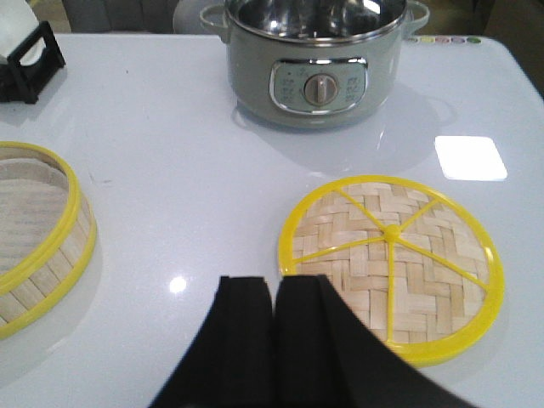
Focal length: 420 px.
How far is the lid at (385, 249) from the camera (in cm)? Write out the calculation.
True span ~ 21.5 cm
Edge pixels: (308, 195), (490, 323)
Apparent span = sqrt((490 - 308)**2 + (323 - 195)**2) = 223 px
Distance from the camera = focal length * true span / apparent span = 420 * 21.5 / 223 = 40.5 cm
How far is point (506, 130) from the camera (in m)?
0.59
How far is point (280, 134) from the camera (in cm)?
58.8
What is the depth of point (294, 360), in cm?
8.4
